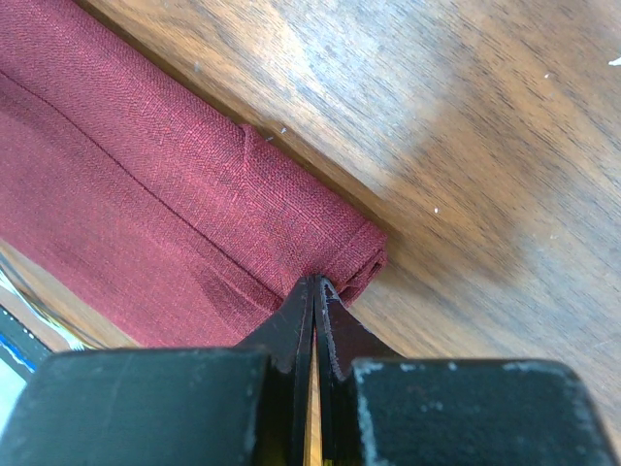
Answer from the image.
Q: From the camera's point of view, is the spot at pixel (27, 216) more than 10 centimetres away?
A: Yes
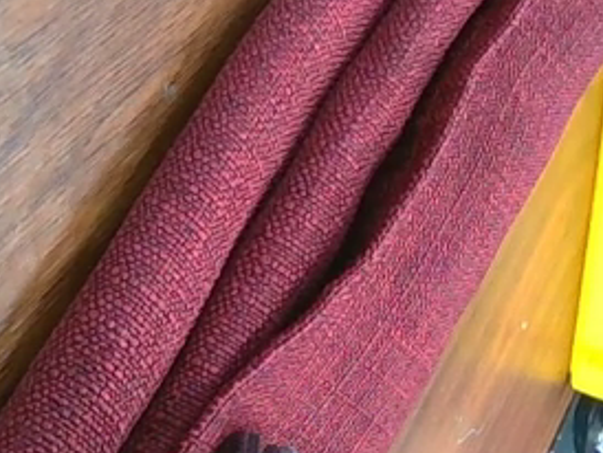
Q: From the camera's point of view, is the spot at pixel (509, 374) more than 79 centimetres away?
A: No
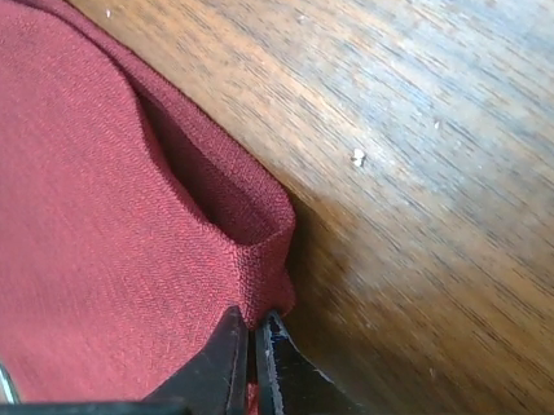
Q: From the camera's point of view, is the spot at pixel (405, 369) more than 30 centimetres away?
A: No
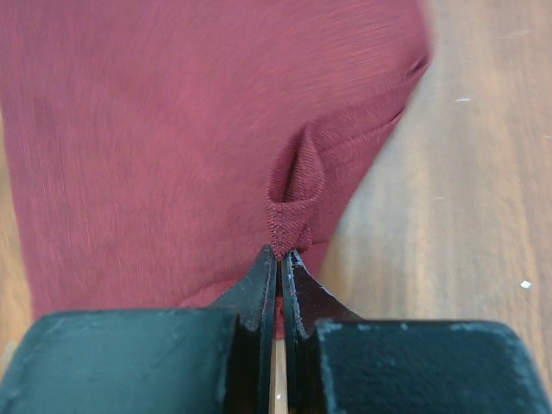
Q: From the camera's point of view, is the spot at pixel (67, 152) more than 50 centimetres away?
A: No
